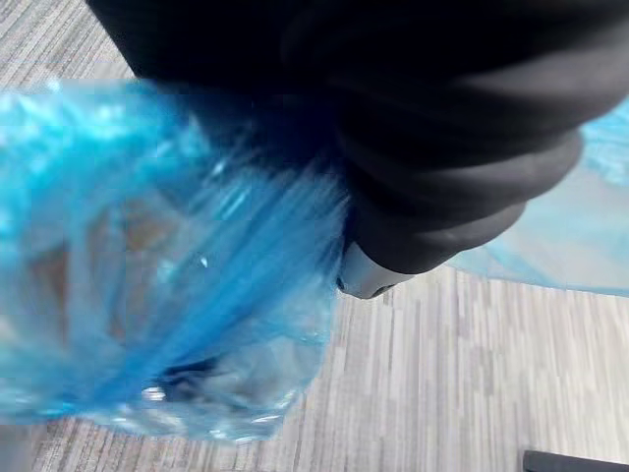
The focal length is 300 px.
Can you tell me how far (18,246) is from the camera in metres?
0.088

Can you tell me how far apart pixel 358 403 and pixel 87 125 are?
871mm

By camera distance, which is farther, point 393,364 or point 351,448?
point 393,364

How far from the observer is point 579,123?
48mm

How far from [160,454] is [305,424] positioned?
0.996ft

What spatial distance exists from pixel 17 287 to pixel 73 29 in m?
0.819

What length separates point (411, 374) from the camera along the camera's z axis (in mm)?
957

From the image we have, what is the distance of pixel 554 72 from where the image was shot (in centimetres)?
4.0

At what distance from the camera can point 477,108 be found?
0.043 meters

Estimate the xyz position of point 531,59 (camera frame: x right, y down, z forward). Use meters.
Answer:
(0.027, -0.024, 0.039)

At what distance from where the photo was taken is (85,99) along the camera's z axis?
0.083 metres

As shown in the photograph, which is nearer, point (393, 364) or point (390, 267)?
point (390, 267)

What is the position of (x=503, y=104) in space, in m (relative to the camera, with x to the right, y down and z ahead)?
(0.025, -0.020, 0.042)

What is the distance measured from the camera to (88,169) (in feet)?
0.285

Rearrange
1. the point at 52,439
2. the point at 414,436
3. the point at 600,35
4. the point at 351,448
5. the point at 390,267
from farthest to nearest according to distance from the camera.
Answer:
the point at 414,436 > the point at 351,448 > the point at 52,439 > the point at 390,267 > the point at 600,35

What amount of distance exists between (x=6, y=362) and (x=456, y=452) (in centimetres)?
123.7

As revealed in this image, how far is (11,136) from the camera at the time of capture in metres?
0.084

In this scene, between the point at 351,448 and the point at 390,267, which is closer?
the point at 390,267

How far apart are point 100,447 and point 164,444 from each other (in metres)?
0.098

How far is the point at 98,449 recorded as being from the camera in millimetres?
487

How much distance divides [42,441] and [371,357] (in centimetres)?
71.2

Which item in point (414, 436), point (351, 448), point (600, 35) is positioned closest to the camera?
point (600, 35)

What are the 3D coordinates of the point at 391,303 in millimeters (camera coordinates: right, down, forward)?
(224, 189, 978)
